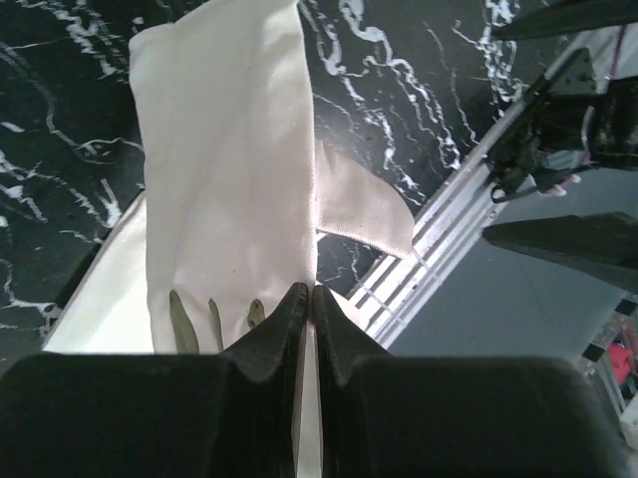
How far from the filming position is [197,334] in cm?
18.1

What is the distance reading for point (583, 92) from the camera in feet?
1.584

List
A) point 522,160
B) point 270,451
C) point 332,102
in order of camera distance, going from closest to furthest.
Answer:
point 270,451, point 332,102, point 522,160

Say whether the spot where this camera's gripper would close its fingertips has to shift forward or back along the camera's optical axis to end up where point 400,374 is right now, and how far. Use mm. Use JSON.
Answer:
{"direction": "back", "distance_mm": 116}

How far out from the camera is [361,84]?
13.47 inches

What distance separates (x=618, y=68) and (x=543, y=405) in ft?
2.203

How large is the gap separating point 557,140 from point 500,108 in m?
0.078

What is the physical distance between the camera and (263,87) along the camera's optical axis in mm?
178

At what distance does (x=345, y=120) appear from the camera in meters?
0.344

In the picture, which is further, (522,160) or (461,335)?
(461,335)

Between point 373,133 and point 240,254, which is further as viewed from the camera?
point 373,133

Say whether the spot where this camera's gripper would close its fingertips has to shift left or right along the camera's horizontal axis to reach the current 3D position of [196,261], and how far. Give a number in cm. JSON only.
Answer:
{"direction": "left", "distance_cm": 5.3}

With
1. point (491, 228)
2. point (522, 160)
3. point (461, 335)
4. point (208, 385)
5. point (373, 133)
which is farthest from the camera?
point (461, 335)

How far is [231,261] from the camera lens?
0.567ft

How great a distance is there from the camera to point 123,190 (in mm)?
273

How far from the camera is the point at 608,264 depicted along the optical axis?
164 mm

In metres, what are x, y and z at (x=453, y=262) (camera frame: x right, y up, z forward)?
(0.169, -0.024, 0.465)

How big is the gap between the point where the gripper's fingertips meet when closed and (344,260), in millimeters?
238

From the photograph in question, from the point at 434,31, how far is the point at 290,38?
0.804 feet

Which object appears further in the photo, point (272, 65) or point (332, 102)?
point (332, 102)

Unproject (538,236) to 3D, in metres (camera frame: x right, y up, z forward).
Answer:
(0.109, 0.003, 0.185)

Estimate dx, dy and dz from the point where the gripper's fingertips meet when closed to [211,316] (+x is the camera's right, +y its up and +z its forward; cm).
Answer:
(-4.4, -1.5, 2.7)

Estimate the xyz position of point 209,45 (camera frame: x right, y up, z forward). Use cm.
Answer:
(-5.5, 10.7, 21.1)

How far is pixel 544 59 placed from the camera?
17.71 inches

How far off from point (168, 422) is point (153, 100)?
24.7 centimetres

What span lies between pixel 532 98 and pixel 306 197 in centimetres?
42.6

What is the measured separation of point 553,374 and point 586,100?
49.4 cm
